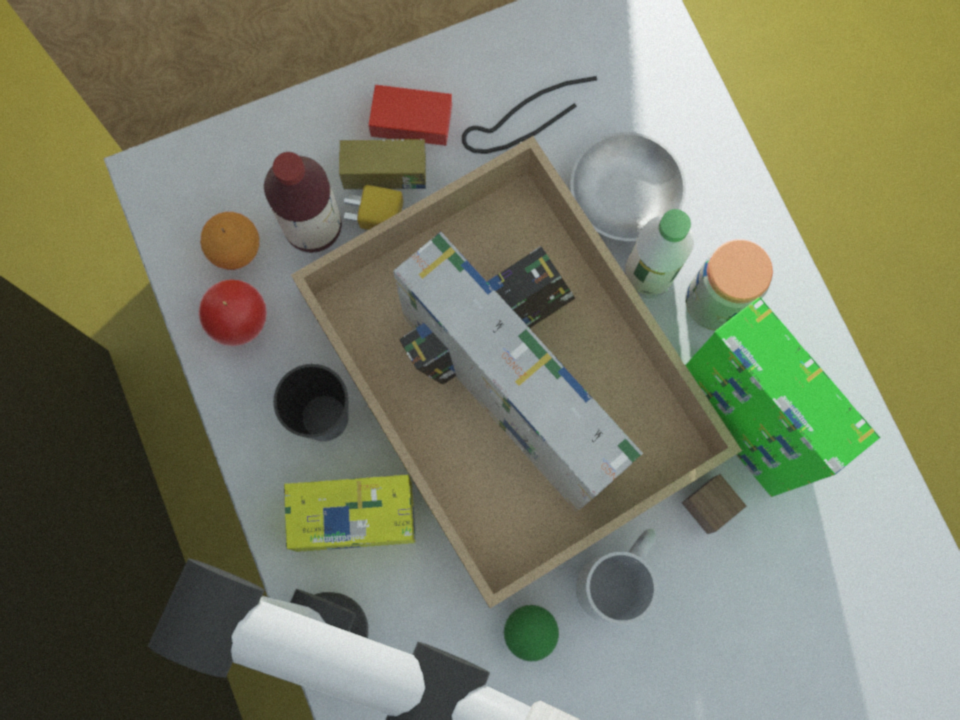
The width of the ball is 0.2 feet.
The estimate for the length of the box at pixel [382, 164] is 0.3 feet.
